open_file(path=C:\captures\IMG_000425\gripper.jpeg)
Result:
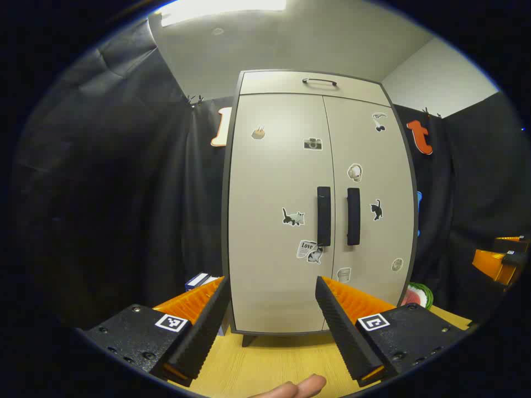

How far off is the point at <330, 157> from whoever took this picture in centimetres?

37.9

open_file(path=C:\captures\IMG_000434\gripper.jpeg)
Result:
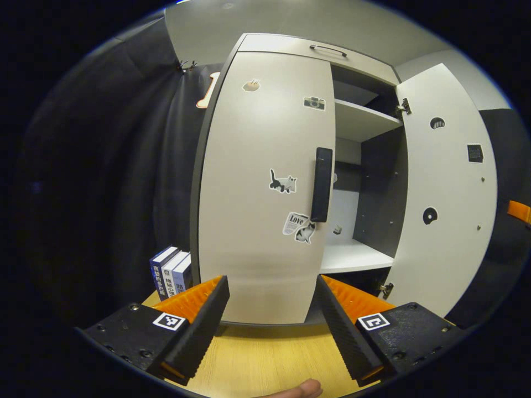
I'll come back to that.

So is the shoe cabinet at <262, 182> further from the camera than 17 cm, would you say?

Yes

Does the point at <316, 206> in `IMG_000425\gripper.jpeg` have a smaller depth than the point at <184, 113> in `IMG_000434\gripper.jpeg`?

Yes

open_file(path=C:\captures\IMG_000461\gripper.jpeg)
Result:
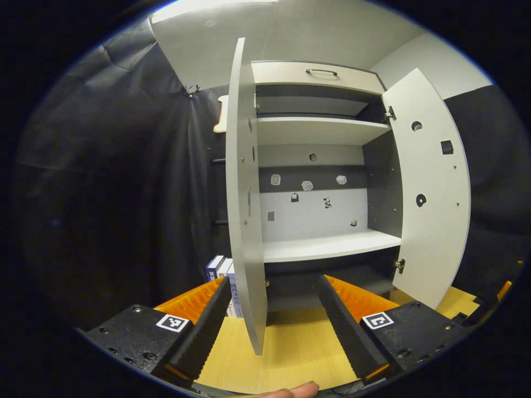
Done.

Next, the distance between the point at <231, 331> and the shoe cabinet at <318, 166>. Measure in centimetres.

79.1

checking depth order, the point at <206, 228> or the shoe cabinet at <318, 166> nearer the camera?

shoe cabinet at <318, 166>

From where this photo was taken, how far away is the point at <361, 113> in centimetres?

59.2

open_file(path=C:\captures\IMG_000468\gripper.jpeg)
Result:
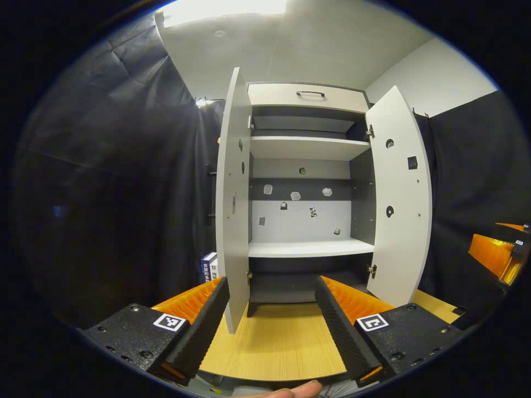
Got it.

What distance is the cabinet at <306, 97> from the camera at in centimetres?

54.0

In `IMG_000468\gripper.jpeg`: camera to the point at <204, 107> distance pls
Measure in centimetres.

100.0

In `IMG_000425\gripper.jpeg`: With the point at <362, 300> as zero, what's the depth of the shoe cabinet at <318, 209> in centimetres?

25.6

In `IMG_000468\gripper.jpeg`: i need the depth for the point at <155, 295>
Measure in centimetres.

56.6

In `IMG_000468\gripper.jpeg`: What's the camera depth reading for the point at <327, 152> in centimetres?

67.2

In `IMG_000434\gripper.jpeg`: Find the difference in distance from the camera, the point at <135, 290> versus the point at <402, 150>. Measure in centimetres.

14.2

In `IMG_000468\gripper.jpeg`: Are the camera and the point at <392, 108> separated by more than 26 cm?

Yes

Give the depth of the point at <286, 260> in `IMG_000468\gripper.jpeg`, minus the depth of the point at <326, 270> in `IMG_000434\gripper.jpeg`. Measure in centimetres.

45.5

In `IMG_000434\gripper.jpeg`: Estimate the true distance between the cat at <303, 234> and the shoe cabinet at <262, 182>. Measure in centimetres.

12.9

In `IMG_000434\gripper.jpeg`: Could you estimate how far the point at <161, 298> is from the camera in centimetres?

39.2

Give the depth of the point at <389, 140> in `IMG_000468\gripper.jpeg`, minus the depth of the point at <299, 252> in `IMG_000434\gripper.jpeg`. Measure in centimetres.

7.9

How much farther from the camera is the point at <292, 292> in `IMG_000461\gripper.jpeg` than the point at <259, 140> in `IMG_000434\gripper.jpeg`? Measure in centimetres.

24.8

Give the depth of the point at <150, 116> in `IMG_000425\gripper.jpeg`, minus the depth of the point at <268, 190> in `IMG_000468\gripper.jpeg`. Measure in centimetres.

-30.0

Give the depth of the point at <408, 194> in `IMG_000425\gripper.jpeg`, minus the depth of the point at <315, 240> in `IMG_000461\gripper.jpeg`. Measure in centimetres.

-25.9

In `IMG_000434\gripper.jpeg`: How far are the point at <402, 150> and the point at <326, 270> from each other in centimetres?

39.7

